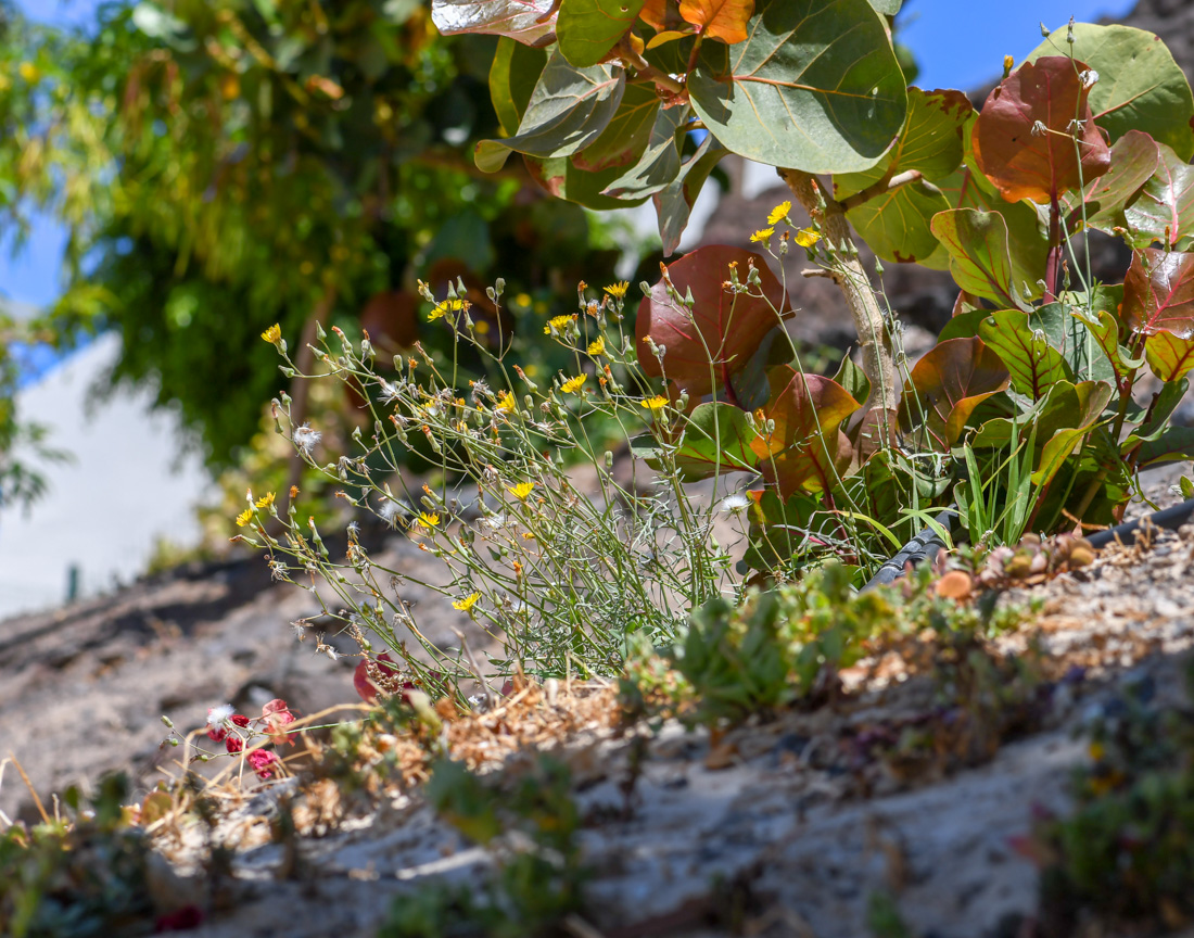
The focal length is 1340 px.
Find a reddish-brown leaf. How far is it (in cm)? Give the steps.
Location: (709, 319)
Edge pixels: (653, 377), (762, 258)
Apparent size = √((762 - 653)² + (377 - 258)²) = 161 px
Physical size ≈ 15.4 cm
Depth = focal length × physical size / apparent size = 1340 × 15.4 / 161 = 128.2 cm
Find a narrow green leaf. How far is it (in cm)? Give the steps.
Location: (560, 114)
Edge pixels: (480, 168), (622, 70)
Apparent size = √((622 - 480)² + (168 - 70)²) = 173 px
Physical size ≈ 15.9 cm
Depth = focal length × physical size / apparent size = 1340 × 15.9 / 173 = 123.2 cm
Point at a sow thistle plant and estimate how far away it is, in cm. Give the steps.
Location: (518, 496)
Edge pixels: (237, 520), (752, 463)
Apparent size = √((752 - 237)² + (520 - 463)²) = 518 px
Physical size ≈ 48.4 cm
Depth = focal length × physical size / apparent size = 1340 × 48.4 / 518 = 125.2 cm
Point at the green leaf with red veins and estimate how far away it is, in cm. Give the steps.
Location: (912, 200)
Edge pixels: (876, 253), (950, 91)
Apparent size = √((950 - 876)² + (253 - 91)²) = 178 px
Physical size ≈ 18.0 cm
Depth = focal length × physical size / apparent size = 1340 × 18.0 / 178 = 135.5 cm
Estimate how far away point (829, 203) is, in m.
1.340
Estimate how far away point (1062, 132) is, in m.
1.220
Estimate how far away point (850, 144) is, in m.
1.202
